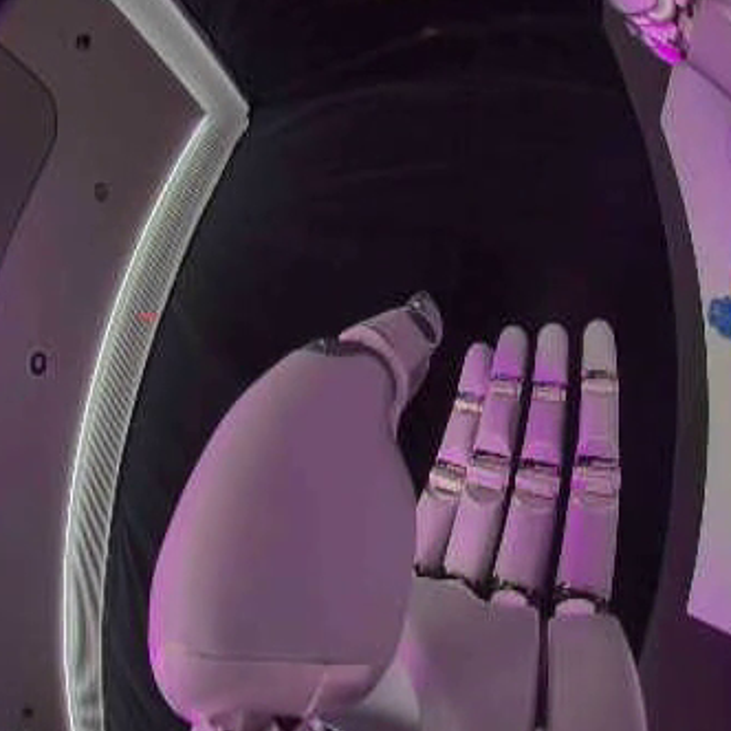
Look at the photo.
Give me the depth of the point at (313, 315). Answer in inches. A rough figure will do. 32
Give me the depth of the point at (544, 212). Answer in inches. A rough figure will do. 25
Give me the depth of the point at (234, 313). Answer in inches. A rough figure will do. 39
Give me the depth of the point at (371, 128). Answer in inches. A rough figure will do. 39
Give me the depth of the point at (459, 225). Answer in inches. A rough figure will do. 28
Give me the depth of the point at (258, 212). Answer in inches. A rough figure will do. 45
